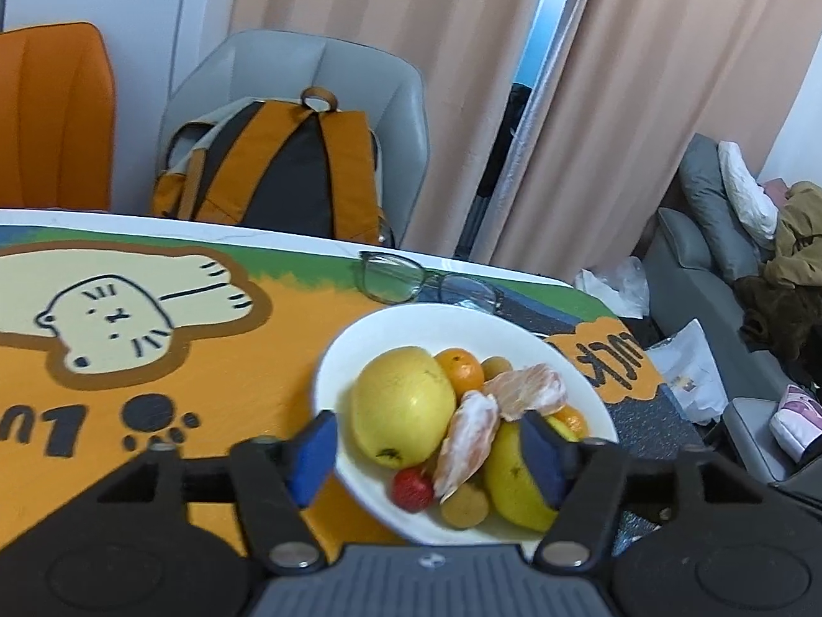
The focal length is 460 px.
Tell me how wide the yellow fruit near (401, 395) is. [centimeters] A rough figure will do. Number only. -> 6
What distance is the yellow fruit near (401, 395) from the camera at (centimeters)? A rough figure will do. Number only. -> 24
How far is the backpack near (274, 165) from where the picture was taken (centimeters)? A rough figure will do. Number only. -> 63
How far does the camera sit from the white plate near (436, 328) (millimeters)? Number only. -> 346
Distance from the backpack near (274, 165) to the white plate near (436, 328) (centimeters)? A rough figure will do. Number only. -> 43
